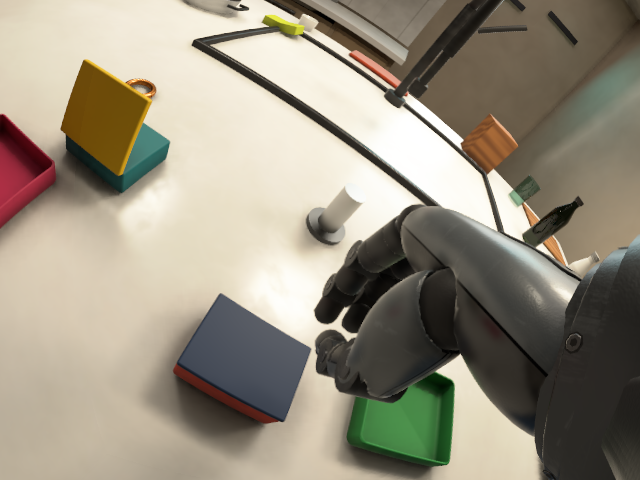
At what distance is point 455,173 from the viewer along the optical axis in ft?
2.85

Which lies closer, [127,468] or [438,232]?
[438,232]

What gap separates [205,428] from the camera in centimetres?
20.6

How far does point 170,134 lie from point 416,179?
0.51 meters

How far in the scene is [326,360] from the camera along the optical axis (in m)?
0.14

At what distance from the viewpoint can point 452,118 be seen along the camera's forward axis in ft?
10.30

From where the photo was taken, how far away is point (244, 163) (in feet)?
1.33

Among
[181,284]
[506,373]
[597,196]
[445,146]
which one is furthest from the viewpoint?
[597,196]

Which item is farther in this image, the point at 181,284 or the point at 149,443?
the point at 181,284

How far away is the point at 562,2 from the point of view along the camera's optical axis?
1863 mm

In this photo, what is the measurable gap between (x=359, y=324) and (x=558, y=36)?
12.437ft

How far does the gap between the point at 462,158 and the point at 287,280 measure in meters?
0.94

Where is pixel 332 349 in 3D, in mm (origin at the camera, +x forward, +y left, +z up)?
(139, -6, -50)

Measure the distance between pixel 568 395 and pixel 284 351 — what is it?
22.4cm

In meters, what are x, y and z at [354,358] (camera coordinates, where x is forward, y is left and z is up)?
(0.105, -0.012, -0.042)

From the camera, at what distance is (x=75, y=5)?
0.42m

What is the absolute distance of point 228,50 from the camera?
591mm

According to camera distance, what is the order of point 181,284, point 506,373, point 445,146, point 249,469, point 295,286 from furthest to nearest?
point 445,146, point 295,286, point 181,284, point 249,469, point 506,373

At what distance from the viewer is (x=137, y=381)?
7.83 inches

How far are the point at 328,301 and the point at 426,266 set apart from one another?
92mm

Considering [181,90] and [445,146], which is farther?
[445,146]

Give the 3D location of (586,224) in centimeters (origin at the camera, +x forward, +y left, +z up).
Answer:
(165.4, -186.3, 10.8)

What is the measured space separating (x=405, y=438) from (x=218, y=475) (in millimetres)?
199
